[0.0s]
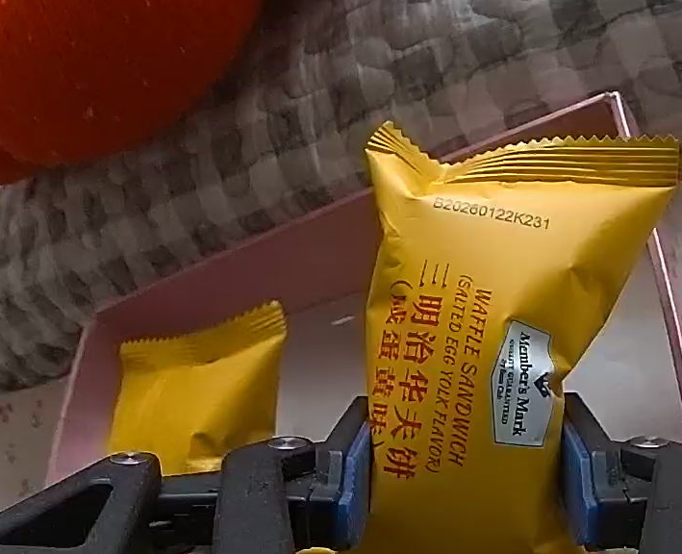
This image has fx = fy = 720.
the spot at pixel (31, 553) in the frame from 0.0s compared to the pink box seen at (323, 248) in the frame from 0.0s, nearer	The spot at pixel (31, 553) in the frame from 0.0s
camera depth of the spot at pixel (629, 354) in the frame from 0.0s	20.2 cm
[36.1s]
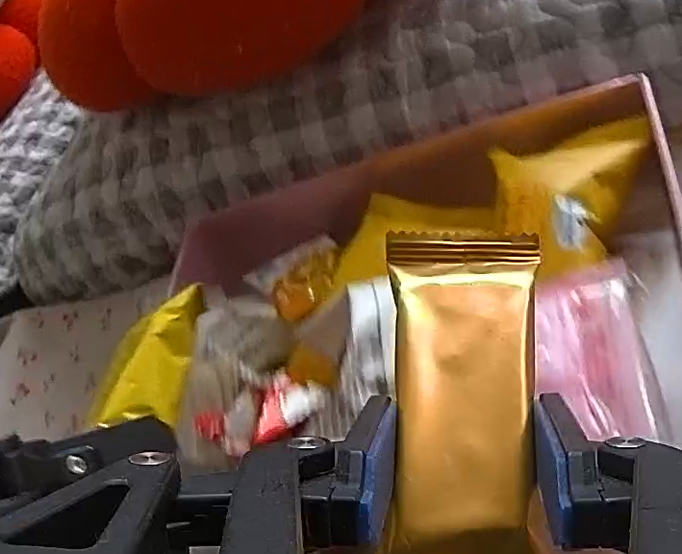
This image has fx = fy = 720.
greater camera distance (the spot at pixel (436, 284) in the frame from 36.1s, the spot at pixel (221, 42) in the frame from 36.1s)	The spot at pixel (221, 42) in the frame from 36.1s
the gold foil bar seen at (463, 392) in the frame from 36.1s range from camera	14.0 cm
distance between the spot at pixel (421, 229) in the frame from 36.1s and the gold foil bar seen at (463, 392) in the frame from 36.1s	18.3 cm
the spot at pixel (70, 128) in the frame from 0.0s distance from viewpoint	28.1 cm
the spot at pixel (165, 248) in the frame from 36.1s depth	45.1 cm
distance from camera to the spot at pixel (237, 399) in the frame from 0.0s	19.0 cm
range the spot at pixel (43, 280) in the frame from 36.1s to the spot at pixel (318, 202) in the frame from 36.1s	25.7 cm
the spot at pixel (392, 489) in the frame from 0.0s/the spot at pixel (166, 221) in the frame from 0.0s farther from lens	The spot at pixel (166, 221) in the frame from 0.0s
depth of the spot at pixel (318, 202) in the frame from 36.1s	36.6 cm
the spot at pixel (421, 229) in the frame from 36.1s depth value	31.7 cm
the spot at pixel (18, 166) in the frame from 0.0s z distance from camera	34.8 cm
